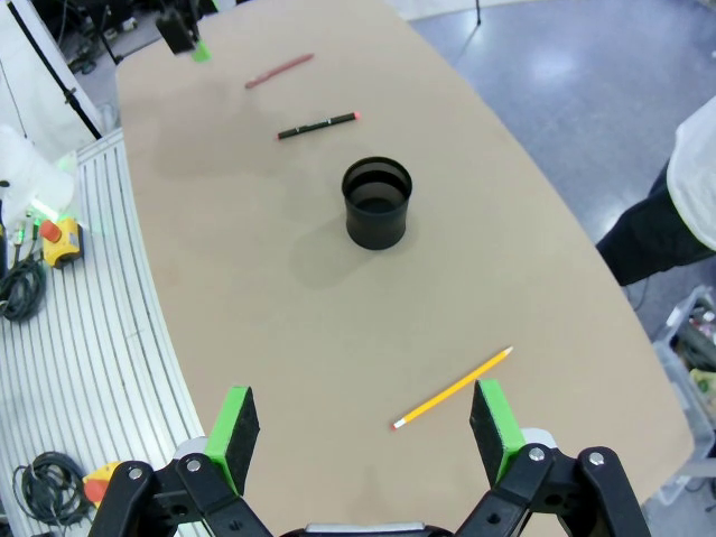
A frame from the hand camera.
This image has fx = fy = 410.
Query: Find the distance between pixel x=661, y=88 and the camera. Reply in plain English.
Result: Roughly 194.7 cm.
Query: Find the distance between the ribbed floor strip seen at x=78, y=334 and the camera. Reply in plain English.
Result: Roughly 64.9 cm.
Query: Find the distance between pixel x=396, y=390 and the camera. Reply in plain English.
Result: Roughly 47.7 cm.
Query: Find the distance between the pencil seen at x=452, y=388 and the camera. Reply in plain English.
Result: Roughly 46.8 cm.
